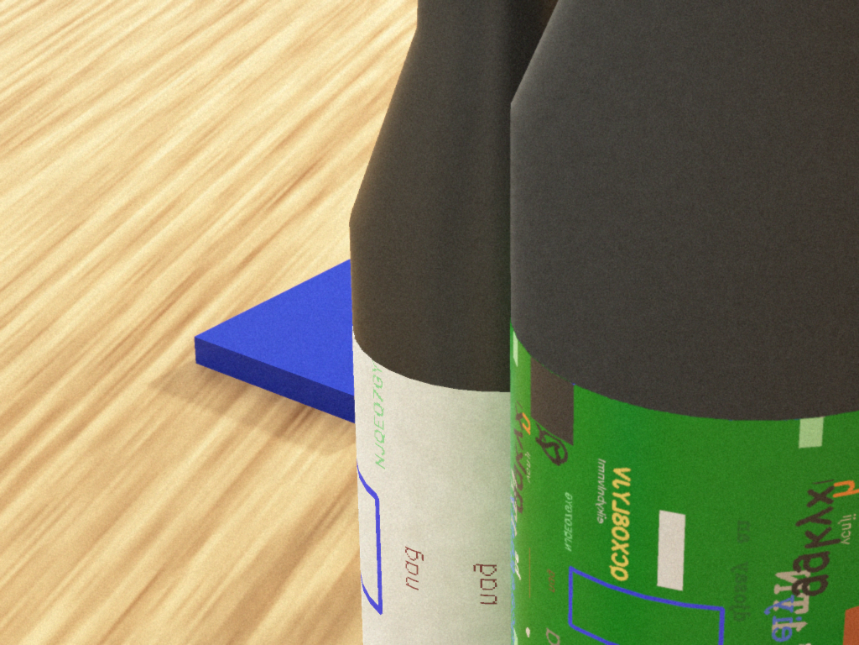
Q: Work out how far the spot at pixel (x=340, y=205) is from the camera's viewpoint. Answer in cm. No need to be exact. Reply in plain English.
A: It's roughly 82 cm from the lens.
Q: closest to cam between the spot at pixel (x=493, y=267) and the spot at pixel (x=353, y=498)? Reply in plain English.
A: The nearer one is the spot at pixel (x=493, y=267).
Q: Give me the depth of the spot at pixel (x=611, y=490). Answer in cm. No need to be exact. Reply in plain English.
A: Maybe 37 cm.
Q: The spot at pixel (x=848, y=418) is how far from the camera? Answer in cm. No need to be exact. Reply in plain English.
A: It's about 36 cm away.
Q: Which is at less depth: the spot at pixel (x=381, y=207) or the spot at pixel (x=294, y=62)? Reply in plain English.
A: That would be the spot at pixel (x=381, y=207).
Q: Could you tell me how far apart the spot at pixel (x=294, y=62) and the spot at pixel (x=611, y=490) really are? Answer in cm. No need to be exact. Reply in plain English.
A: They're about 61 cm apart.
